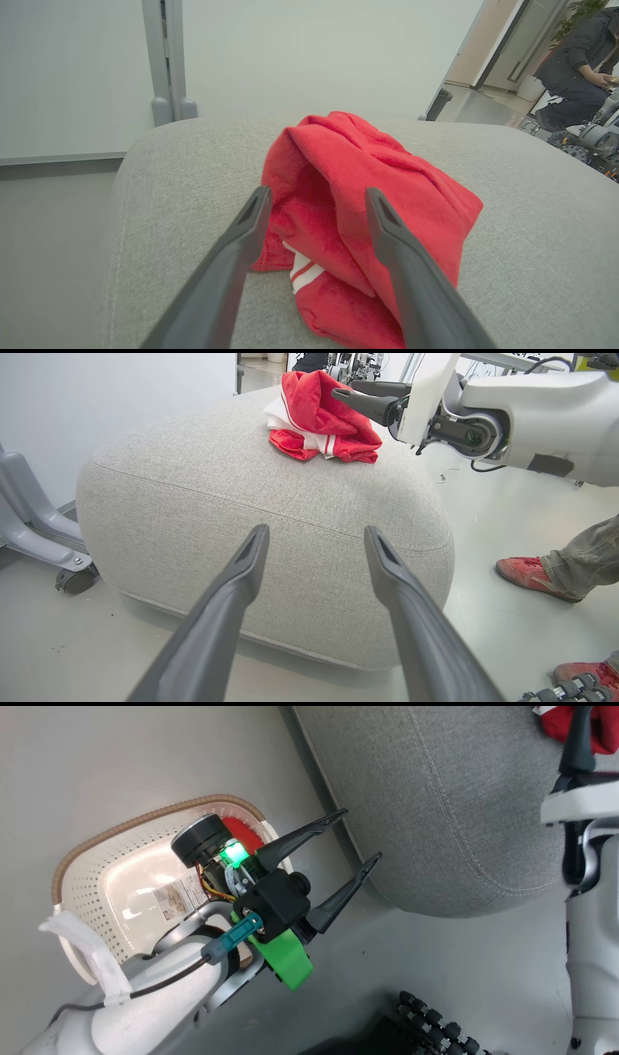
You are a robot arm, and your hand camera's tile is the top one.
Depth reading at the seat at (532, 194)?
Approximately 368 mm.

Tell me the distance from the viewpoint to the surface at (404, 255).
Somewhere near 74 mm.

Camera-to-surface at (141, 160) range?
The camera is 271 mm from the surface at (141, 160).

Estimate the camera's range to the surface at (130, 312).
Depth: 153 mm.

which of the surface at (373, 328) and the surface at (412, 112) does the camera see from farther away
That would be the surface at (412, 112).

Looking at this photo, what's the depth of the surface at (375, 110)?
I'd estimate 923 mm.

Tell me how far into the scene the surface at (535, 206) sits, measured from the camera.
About 336 mm.

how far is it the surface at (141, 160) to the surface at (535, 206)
Best guess: 533 mm.

